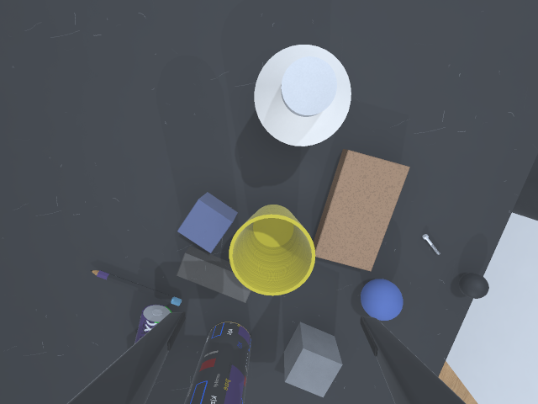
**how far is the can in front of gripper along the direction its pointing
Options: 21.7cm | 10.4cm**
10.4cm

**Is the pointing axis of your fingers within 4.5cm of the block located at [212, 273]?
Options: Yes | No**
No

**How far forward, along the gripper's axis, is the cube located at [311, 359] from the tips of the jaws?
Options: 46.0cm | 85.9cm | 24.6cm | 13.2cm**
13.2cm

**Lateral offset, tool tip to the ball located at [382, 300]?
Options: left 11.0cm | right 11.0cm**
right 11.0cm

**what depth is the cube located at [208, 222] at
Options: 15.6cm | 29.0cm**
29.0cm

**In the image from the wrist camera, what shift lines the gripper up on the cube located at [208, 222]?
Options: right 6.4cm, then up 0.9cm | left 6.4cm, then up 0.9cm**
left 6.4cm, then up 0.9cm

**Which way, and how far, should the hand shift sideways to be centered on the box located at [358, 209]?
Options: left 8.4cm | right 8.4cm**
right 8.4cm

